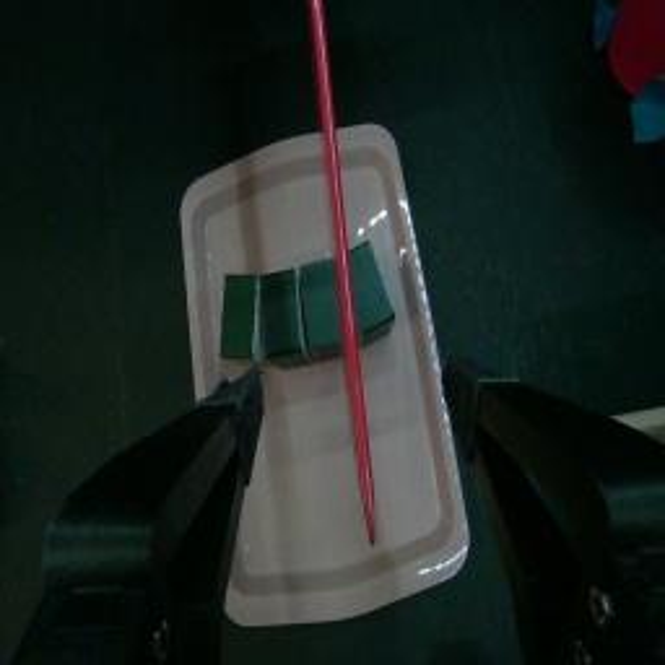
1. What's the distance from my viewpoint to the board at (248, 209) in centimetres?
28.6
2. What's the distance from my viewpoint to the green blocks at (307, 307) in centimetres?
23.0
3. What's the distance from my viewpoint to point (637, 164) in centimetres?
25.9
